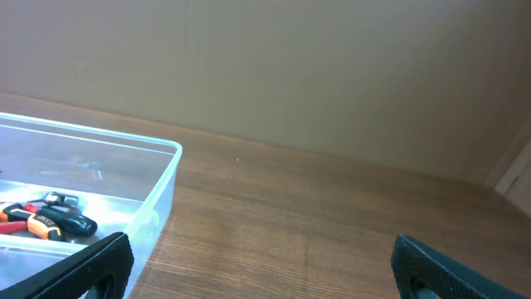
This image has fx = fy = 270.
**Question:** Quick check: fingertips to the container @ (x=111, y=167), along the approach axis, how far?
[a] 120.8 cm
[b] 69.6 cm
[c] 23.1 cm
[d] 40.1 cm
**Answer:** c

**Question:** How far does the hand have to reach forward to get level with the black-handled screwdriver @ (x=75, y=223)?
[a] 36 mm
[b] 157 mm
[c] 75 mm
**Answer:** b

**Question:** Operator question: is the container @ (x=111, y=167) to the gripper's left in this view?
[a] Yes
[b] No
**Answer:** a

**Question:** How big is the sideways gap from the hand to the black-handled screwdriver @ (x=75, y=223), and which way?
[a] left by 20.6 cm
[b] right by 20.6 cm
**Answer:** a

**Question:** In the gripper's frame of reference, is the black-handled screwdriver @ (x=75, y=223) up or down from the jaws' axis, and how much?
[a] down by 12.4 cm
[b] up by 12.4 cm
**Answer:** a

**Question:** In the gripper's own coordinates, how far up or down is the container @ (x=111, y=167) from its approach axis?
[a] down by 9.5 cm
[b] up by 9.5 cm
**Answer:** a

